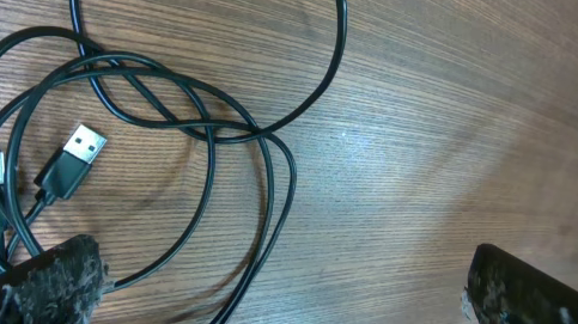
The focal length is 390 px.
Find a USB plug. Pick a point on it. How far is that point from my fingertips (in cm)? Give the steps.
Where the fingertips would meet: pixel (286, 259), depth ≈ 9.5 cm
USB plug: pixel (59, 179), depth ≈ 15.5 cm
Forward = object depth − fingertip depth = 15.5 − 9.5 = 6.0 cm
Right of the fingertips ≈ -9.2 cm
Down from the fingertips ≈ -1.0 cm
Distance = √(forward² + right² + down²) = √(6.0² + (-9.2)² + (-1.0)²) = 11.0 cm
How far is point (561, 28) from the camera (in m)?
0.36
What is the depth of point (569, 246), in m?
0.47
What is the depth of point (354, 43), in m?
0.23
